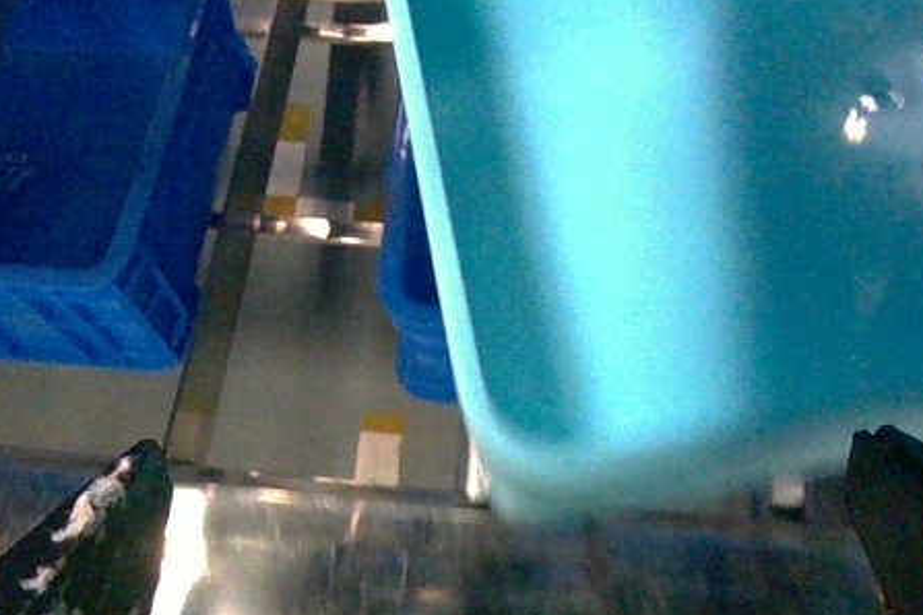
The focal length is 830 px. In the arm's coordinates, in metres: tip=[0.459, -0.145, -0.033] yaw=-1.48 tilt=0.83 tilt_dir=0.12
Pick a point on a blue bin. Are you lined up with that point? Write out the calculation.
Blue bin: pixel (694, 137)
Going straight down, the gripper lands at: (497, 499)
Error right in the image ≈ 0.066 m
Error up in the image ≈ 0.107 m
Image right, in the arm's axes = (cos(yaw), sin(yaw)) = (cos(-1.48), sin(-1.48)) = (0.091, -0.996)
Image up, in the arm's axes = (-sin(yaw), cos(yaw)) = (0.996, 0.091)
Move = error right · image right + error up · image up = 0.066 · (0.091, -0.996) + 0.107 · (0.996, 0.091) = (0.113, -0.056) m
Goal = tip + move = (0.459, -0.145) + (0.113, -0.056) = (0.572, -0.201) m
Length of the move = √(0.113² + (-0.056)²) = 0.126 m
Lined up (within 0.02 m)? 0.126 ≥ 0.02, so no
